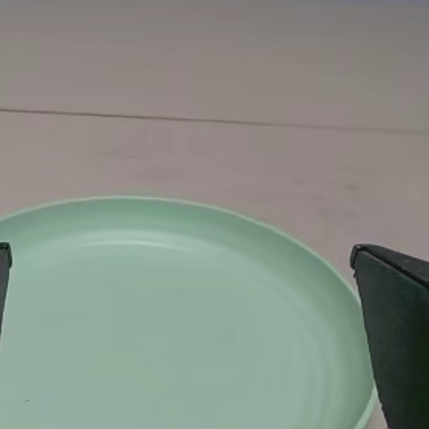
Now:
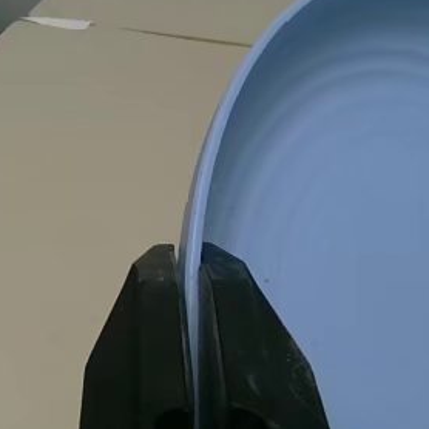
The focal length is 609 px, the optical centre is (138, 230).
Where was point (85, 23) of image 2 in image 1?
out of view
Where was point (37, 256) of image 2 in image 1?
out of view
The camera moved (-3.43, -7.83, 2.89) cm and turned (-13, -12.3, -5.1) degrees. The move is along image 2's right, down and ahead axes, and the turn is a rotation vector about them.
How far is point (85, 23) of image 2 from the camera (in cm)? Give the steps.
Match in image 1: out of view, so can't triangulate
Estimated depth ≈ 50.0 cm
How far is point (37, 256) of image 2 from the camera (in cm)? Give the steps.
Match in image 1: out of view, so can't triangulate
Estimated depth ≈ 30.4 cm
